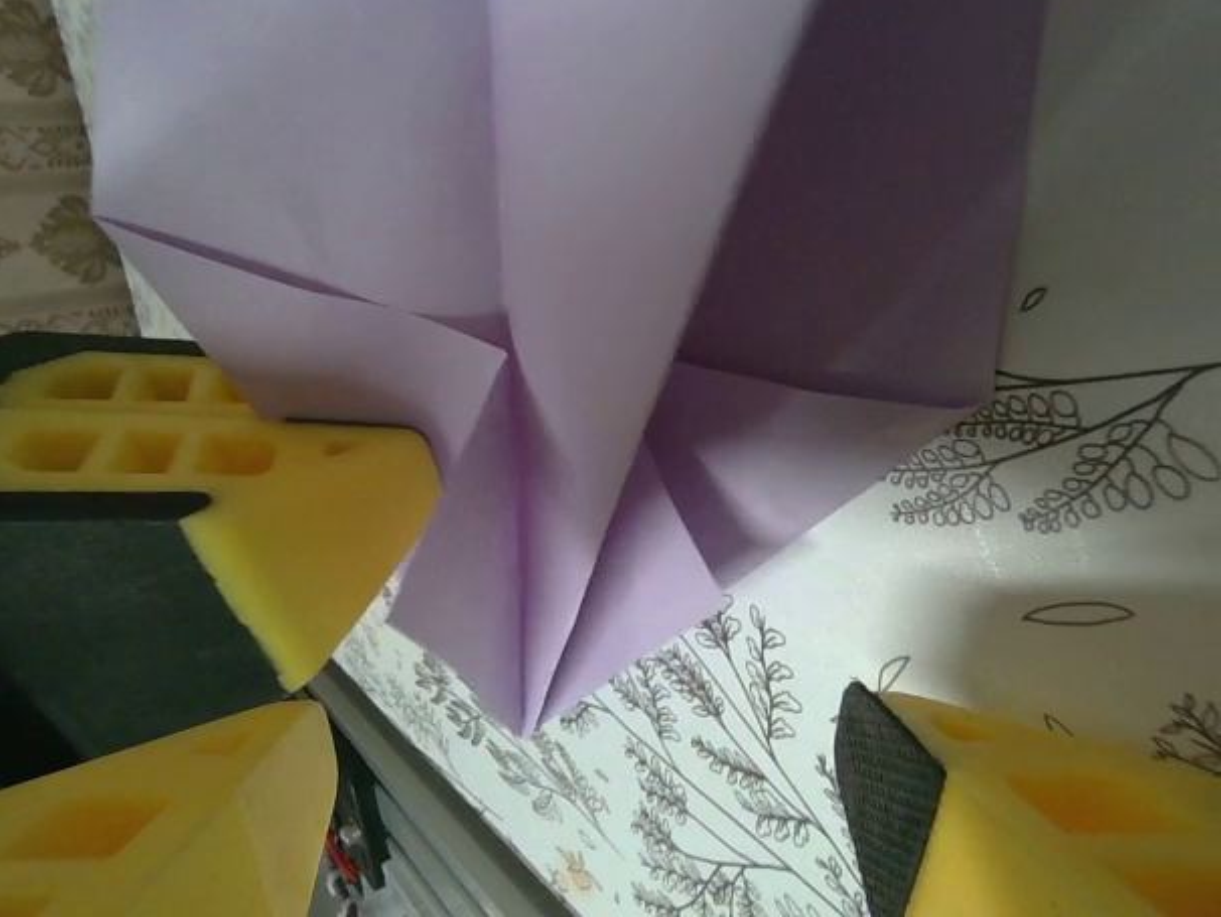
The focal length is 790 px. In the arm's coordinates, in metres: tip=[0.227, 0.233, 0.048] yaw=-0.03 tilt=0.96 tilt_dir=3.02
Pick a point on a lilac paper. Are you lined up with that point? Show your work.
Lilac paper: pixel (444, 192)
Where the gripper would land, going straight down: (805, 621)
Gap right in the image ≈ -0.039 m
Gap up in the image ≈ 0.060 m
Image right, in the arm's axes = (cos(yaw), sin(yaw)) = (cos(-0.03), sin(-0.03)) = (1.000, -0.030)
Image up, in the arm's axes = (-sin(yaw), cos(yaw)) = (0.030, 1.000)
Move = gap right × image right + gap up × image up = -0.039 × (1.000, -0.030) + 0.060 × (0.030, 1.000) = (-0.037, 0.061) m
New position = tip + move = (0.227, 0.233) + (-0.037, 0.061) = (0.190, 0.294) m
Length of the move = √((-0.037)² + 0.061²) = 0.071 m
Lined up (within 0.02 m)? 0.071 ≥ 0.02, so no
